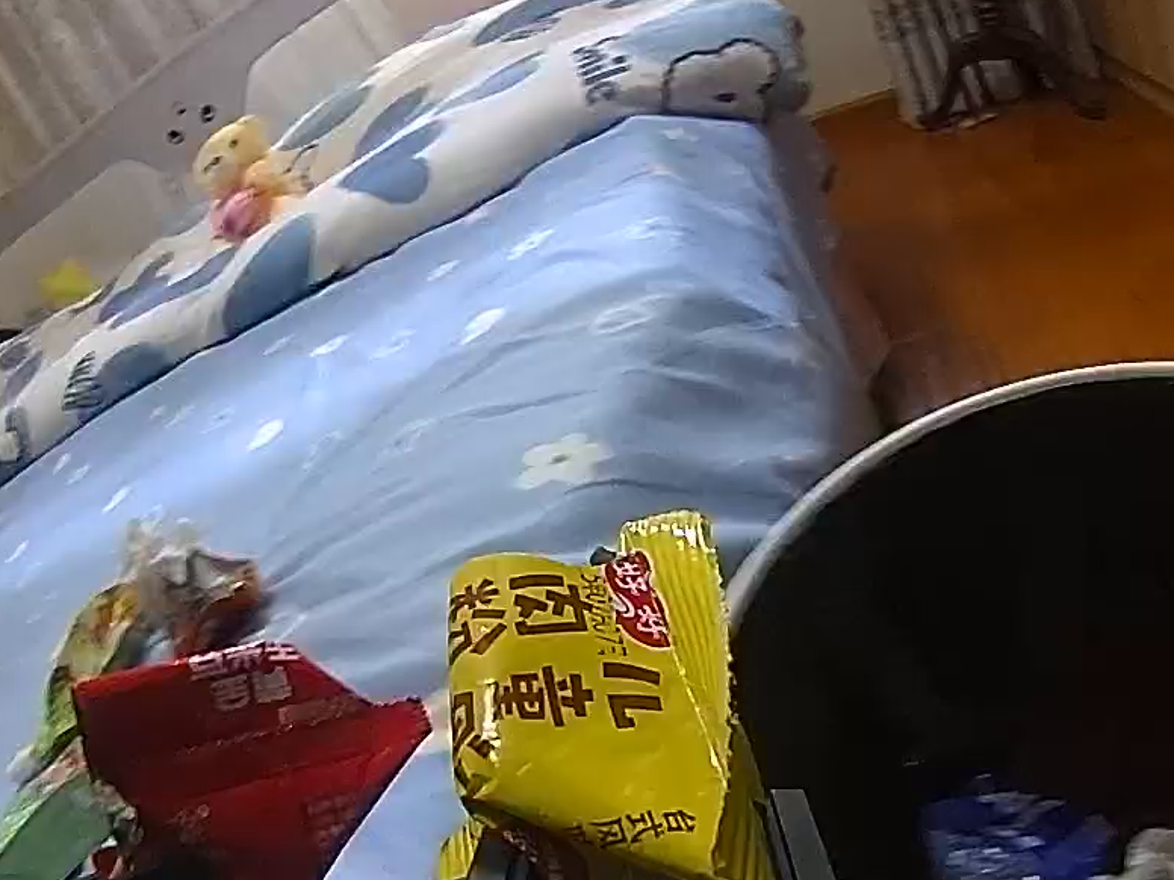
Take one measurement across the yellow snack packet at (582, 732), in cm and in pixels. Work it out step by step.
Real size ≈ 3.1 cm
Edge pixels: (452, 756), (729, 706)
Size in the image = √((729 - 452)² + (756 - 706)²) = 281 px
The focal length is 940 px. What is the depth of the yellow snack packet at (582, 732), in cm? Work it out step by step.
Distance = focal length · real size / size in the image = 940 · 3.1 / 281 = 10.4 cm
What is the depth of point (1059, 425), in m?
0.245
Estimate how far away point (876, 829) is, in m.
0.256
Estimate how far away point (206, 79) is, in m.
1.490
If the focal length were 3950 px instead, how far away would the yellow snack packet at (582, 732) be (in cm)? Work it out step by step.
Distance = focal length · real size / size in the image = 3950 · 3.1 / 281 = 43.6 cm
